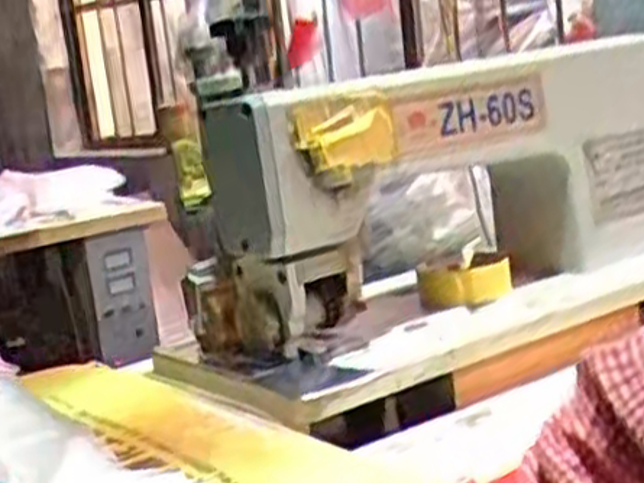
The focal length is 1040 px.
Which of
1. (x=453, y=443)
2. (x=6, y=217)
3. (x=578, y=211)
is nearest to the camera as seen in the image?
(x=453, y=443)

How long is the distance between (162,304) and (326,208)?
1.843 metres

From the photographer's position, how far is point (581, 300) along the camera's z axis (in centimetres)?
88.2

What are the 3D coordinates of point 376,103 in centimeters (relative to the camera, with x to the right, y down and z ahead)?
(4.2, -10.5, 79.1)

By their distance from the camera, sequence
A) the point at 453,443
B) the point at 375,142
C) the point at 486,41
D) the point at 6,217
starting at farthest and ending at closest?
the point at 486,41, the point at 6,217, the point at 375,142, the point at 453,443

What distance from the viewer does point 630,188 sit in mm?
957

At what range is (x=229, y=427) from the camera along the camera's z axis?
2.314 feet

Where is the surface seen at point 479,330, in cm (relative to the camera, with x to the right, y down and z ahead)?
(12.3, 6.9, 81.4)

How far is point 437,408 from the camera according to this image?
2.507ft

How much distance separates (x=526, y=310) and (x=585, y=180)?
5.95 inches

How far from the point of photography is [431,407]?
761 millimetres

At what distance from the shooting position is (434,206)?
183.1 cm

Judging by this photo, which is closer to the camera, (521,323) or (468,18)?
(521,323)

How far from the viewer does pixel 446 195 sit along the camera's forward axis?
1.842m

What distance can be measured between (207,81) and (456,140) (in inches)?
8.07

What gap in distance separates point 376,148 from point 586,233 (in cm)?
24.8

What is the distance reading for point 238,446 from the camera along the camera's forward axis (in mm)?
686

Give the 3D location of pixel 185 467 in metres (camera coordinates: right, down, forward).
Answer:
(-0.086, 0.144, 0.652)

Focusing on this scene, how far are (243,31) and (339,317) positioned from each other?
0.233m

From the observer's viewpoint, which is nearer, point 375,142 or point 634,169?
point 375,142

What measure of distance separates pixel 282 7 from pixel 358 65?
210mm

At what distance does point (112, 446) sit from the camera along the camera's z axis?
2.330ft
